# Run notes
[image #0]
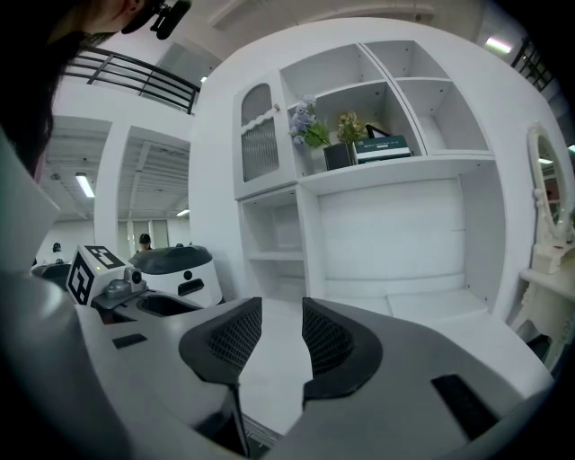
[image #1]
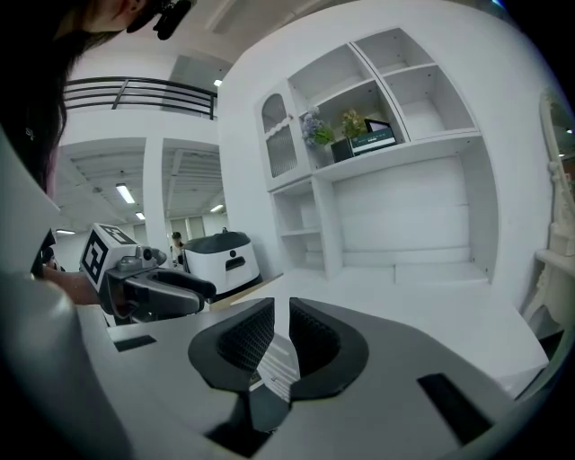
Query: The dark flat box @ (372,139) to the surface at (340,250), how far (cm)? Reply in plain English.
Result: ~57cm
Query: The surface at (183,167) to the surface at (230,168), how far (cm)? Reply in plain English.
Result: About 159cm apart.
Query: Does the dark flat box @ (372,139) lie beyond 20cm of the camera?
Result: Yes.
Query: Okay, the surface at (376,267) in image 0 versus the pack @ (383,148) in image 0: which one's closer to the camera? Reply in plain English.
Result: Looks like the pack @ (383,148) in image 0.
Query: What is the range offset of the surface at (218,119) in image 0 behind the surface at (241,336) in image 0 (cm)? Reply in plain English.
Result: By about 99cm.
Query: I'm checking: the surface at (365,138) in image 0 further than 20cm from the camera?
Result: Yes.
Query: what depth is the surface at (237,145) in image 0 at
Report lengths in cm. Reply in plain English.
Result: Somewhere near 55cm.
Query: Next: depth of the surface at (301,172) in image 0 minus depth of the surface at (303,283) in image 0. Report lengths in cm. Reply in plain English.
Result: My estimate is -23cm.
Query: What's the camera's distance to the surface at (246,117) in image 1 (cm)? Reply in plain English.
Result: Close to 121cm.
